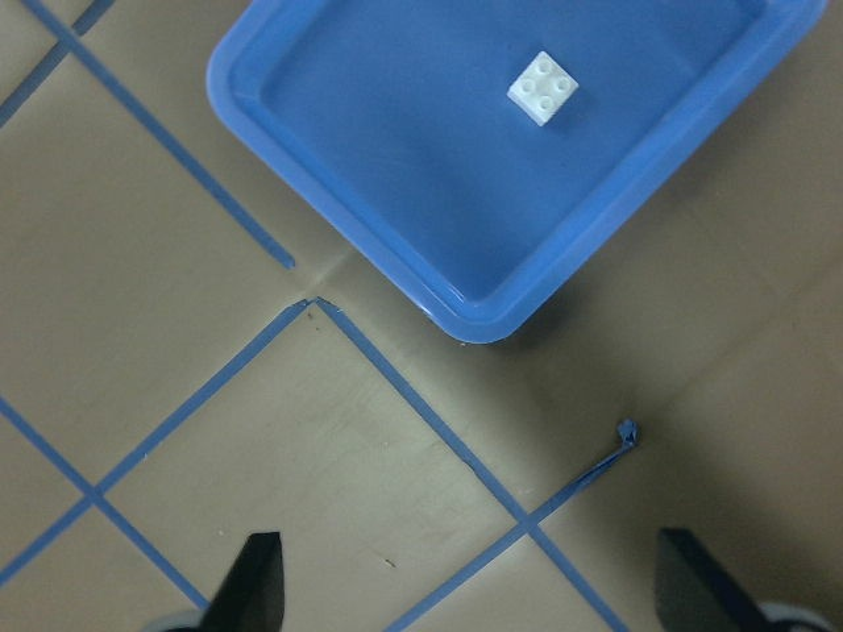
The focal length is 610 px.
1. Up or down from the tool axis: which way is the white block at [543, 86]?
up
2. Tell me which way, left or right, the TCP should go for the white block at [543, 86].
right
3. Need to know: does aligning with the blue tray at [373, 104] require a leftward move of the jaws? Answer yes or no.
yes
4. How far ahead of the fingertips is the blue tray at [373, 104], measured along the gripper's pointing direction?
about 28.3 centimeters
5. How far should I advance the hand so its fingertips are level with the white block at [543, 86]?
about 26.1 centimeters
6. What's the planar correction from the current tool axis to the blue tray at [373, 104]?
left 5.0 centimeters, then up 17.5 centimeters
